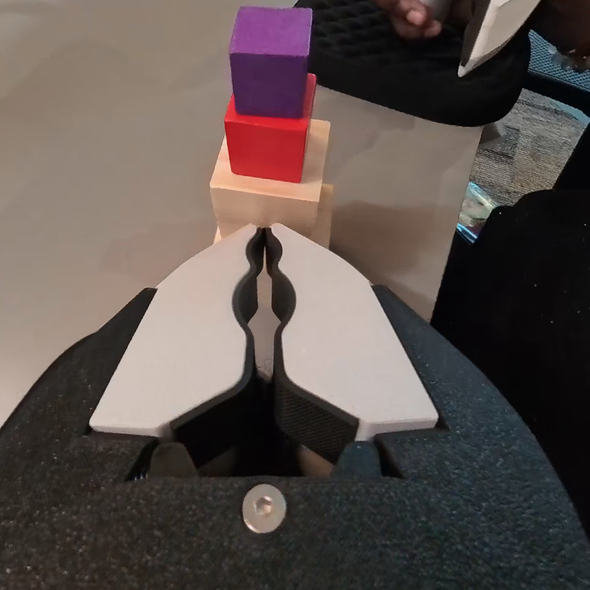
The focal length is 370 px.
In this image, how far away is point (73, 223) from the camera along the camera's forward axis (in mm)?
212

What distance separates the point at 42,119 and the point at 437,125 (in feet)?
0.927

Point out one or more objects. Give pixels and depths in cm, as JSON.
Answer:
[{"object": "purple cube", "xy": [271, 60], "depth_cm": 8.5}, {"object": "grey table", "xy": [41, 193], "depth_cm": 21.7}, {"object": "black chair armrest", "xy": [397, 60], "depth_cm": 24.9}, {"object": "wooden cube", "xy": [268, 198], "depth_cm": 12.4}, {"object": "red cube", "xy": [266, 146], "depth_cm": 11.0}]

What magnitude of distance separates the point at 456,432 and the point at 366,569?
28 millimetres

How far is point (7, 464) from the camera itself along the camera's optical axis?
0.059 meters

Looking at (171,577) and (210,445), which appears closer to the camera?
(171,577)

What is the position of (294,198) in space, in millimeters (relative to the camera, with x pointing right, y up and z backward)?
(-1, 34, -123)

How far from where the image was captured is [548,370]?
0.682 ft

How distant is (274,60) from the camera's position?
0.279 ft

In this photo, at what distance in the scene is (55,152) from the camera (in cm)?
22.8

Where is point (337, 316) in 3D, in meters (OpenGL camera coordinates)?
(0.009, -0.004, -0.089)

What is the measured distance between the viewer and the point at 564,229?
0.256m

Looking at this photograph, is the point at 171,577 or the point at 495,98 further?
the point at 495,98

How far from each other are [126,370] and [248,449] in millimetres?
102

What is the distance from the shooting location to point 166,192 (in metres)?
0.224

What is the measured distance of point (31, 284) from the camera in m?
0.197

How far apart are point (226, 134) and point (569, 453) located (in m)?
0.214

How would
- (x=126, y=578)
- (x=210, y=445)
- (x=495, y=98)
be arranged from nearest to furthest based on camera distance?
(x=126, y=578)
(x=210, y=445)
(x=495, y=98)
